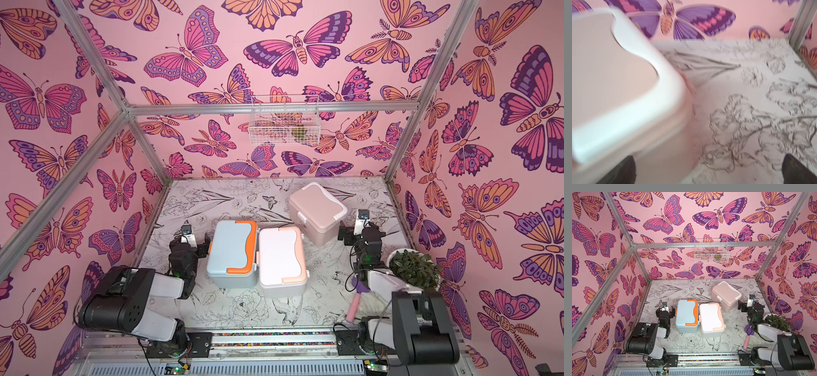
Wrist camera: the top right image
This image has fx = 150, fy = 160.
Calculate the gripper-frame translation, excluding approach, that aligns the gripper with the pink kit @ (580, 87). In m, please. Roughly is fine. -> left 0.09 metres, up 0.03 metres
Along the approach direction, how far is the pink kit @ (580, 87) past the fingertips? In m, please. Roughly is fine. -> 0.03 metres
